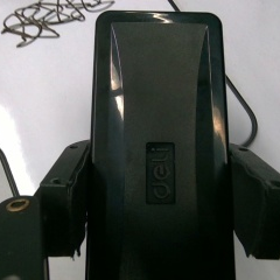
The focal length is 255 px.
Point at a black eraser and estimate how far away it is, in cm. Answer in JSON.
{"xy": [156, 145], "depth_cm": 7.9}
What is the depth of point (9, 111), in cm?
17.7
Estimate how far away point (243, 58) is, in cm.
18.5
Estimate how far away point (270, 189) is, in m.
0.062
